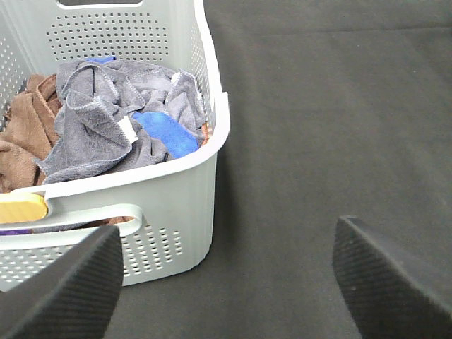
To center the gripper on the grey perforated basket at 177,205, go left or right? Tell me briefly.
Answer: Left, I think.
How far do I shift left or right to line up with the towel at 106,120? Tell me briefly.
Answer: Close to 11.4 centimeters to the left.
How far do I need to slide sideways to line up with the brown cloth at 28,127? Tell me briefly.
Answer: Roughly 22.3 centimeters to the left.
How far should you strafe to line up with the blue cloth at 166,133? Tell me briefly.
Answer: Close to 6.6 centimeters to the left.
What depth would a depth sensor at the camera report for the brown cloth at 28,127? Tell me briefly.
Answer: Maybe 40.8 centimeters.
What advance is still needed to bring the fingertips level with the blue cloth at 166,133? Tell me briefly.
Answer: The blue cloth at 166,133: 30.1 centimeters.
